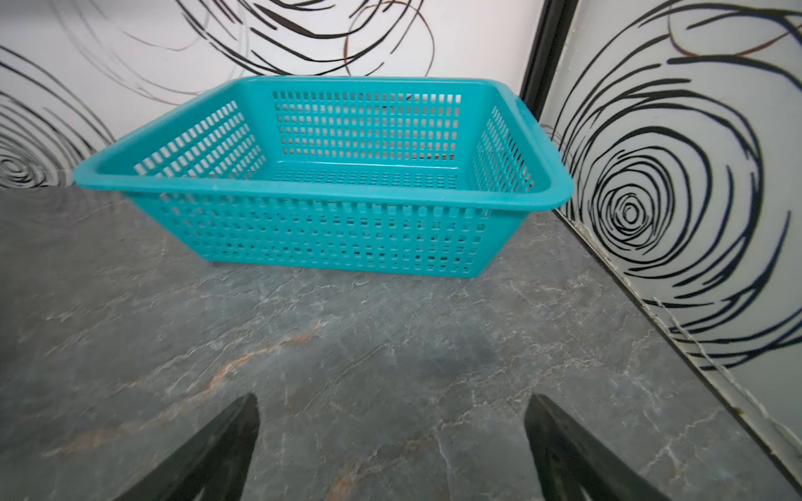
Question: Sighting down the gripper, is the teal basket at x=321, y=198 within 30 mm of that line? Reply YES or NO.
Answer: NO

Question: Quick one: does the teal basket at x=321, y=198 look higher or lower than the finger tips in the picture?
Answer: higher

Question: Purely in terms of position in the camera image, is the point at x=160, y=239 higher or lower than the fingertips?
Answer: higher

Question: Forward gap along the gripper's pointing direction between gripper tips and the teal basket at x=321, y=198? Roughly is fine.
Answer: 11 cm

